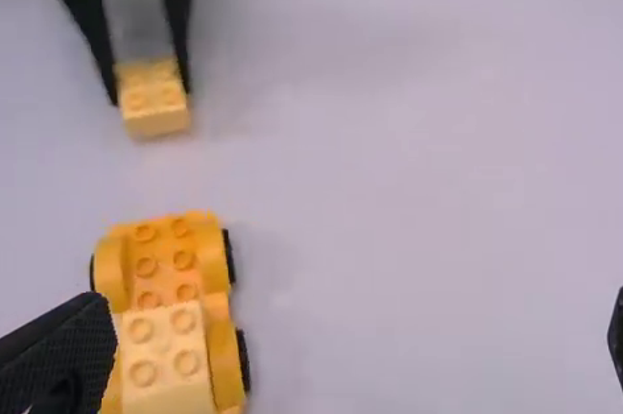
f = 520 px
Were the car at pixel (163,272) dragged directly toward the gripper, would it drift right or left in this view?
right
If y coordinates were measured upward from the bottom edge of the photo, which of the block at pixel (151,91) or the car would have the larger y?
the block
